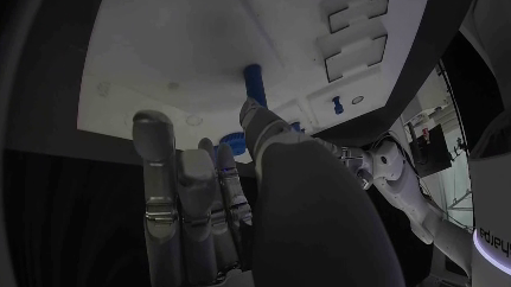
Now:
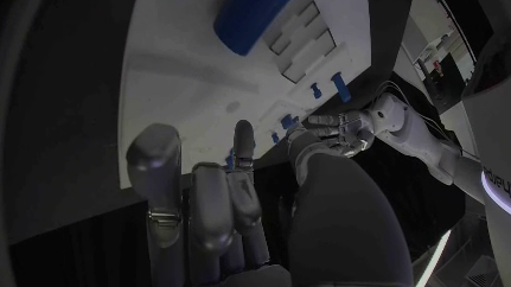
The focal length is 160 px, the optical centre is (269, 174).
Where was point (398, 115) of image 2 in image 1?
[398, 166]
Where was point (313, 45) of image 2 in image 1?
[366, 45]
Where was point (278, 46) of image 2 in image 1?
[335, 22]
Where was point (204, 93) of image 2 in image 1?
[230, 25]
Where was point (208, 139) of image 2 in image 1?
[203, 106]
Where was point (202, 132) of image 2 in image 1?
[201, 89]
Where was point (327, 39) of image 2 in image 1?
[379, 48]
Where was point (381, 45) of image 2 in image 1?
[401, 89]
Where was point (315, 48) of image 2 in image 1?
[365, 50]
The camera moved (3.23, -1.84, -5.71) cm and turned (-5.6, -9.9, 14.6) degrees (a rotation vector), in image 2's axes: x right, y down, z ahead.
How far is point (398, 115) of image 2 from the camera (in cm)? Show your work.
Same point in image 1: (398, 166)
Lens distortion: too large to triangulate
Depth by eye ≈ 34.4 cm
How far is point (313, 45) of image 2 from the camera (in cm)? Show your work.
Same point in image 1: (366, 45)
Lens distortion: too large to triangulate
Depth by eye ≈ 14.8 cm
